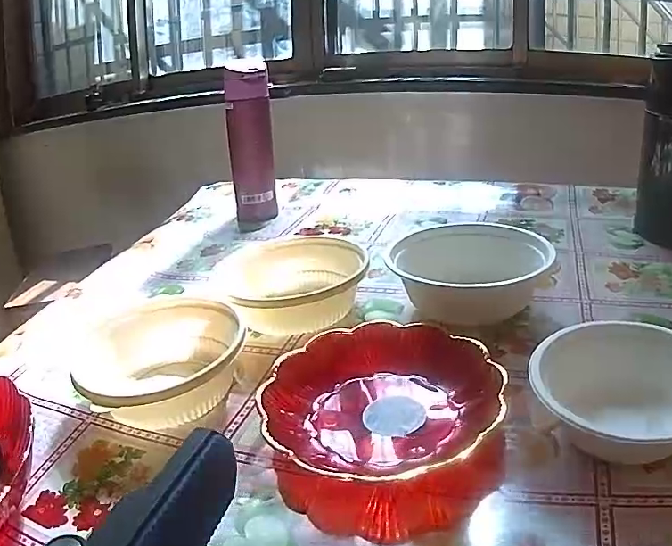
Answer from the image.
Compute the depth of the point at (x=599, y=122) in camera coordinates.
126 centimetres
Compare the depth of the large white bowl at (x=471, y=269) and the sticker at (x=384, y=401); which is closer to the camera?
the sticker
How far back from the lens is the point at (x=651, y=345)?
34 centimetres
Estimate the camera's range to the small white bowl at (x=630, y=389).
34 centimetres
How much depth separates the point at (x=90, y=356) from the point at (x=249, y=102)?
31 centimetres
